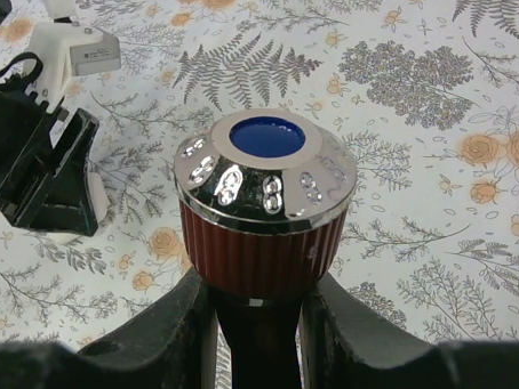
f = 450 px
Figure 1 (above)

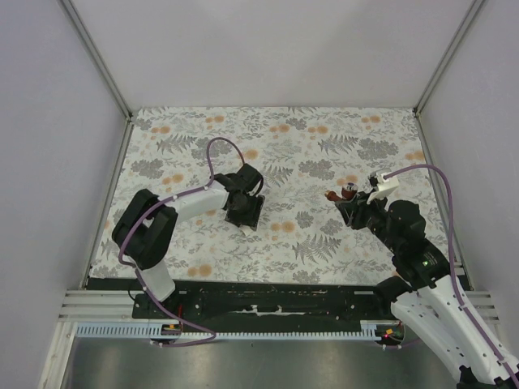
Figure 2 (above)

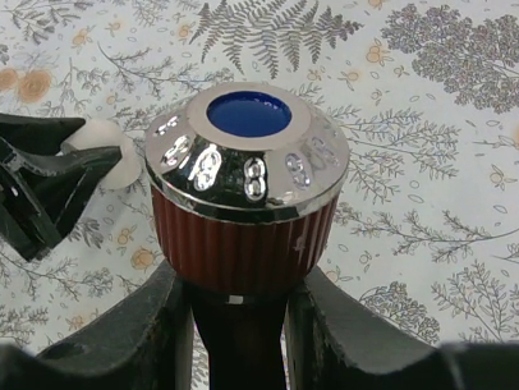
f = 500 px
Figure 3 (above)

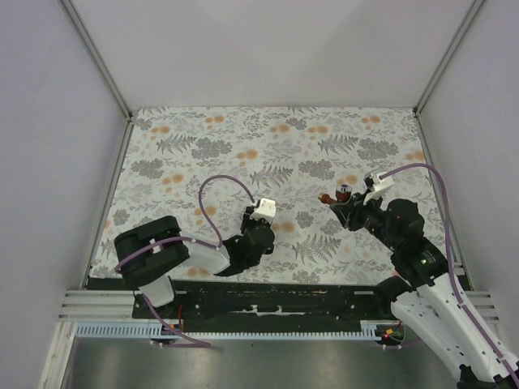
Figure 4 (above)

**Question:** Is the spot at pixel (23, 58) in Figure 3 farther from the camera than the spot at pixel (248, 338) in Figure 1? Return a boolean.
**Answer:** True

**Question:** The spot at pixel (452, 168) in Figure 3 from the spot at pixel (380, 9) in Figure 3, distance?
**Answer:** Approximately 16.0 centimeters.

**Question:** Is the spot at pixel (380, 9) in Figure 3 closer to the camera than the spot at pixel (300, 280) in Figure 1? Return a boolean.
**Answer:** False

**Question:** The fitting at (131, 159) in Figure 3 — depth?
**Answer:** Approximately 40.1 centimeters.

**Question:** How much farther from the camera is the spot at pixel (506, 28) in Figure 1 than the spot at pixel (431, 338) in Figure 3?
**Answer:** 8.4 centimeters.

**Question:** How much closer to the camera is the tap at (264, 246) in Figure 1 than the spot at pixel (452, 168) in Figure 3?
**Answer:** 27.9 centimeters.

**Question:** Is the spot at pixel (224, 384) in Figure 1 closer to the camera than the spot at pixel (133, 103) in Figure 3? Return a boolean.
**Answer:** True

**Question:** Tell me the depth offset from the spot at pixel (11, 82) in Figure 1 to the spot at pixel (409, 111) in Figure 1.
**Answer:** Approximately 5.7 centimeters.

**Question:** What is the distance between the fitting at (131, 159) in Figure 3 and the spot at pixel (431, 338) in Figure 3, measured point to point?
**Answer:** Approximately 25.8 centimeters.

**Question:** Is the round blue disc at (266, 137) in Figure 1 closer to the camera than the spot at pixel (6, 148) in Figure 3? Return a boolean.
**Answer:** True

